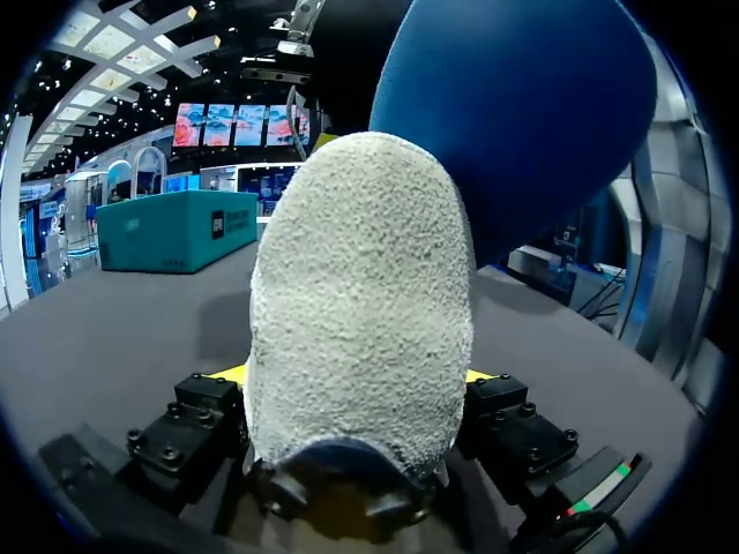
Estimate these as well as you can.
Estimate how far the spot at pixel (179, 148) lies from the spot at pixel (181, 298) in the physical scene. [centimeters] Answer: It's about 568.7 cm.
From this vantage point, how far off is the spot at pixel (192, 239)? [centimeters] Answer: Depth: 32.7 cm.
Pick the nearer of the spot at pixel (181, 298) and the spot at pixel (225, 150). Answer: It looks like the spot at pixel (181, 298) is nearer.
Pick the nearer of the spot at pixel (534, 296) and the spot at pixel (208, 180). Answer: It's the spot at pixel (534, 296).
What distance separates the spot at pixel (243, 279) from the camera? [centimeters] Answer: Around 33.7 cm.
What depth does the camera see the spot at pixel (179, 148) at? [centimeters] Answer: Looks like 359.4 cm.
